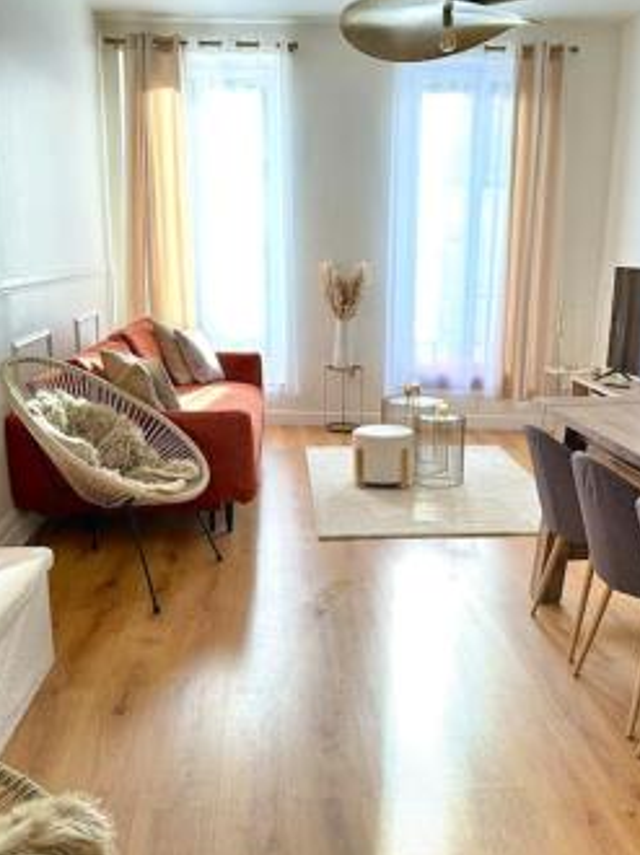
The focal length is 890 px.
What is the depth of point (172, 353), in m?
5.11
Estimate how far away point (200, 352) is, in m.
5.17
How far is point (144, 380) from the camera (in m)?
3.84
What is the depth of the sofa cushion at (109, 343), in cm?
393.0
